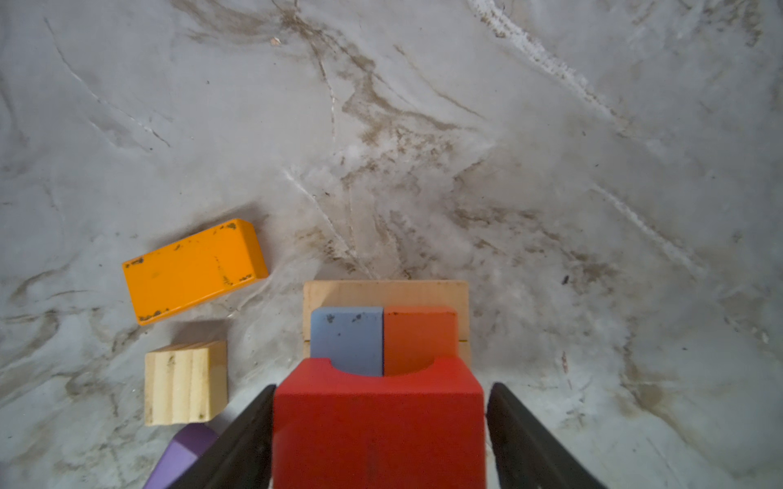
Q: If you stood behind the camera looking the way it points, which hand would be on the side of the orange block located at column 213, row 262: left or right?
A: left
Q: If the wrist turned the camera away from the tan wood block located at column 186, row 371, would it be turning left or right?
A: right
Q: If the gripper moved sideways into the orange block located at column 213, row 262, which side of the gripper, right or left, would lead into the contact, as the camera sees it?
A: left
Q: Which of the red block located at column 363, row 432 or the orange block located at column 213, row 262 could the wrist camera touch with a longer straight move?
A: the orange block
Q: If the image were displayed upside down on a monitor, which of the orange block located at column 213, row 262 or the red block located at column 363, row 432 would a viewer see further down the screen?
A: the orange block
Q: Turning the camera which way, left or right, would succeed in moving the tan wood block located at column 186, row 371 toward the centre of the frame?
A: left
